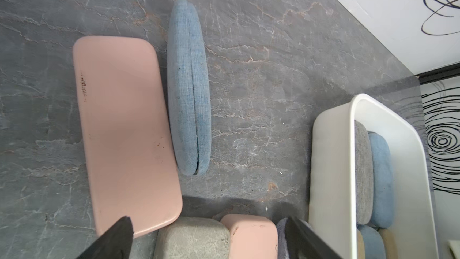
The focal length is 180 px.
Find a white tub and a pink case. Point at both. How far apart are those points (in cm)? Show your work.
White tub: pixel (332, 219), depth ≈ 22.7 cm
Pink case: pixel (132, 167), depth ≈ 15.1 cm
Offset across the image ≈ 23.3 cm
Depth offset = 22.7 − 15.1 = 7.6 cm
Distance = √(offset across the image² + depth offset²) = √(23.3² + 7.6²) = 24.5 cm
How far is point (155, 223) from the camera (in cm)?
15.2
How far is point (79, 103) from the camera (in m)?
0.14
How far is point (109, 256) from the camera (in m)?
0.07
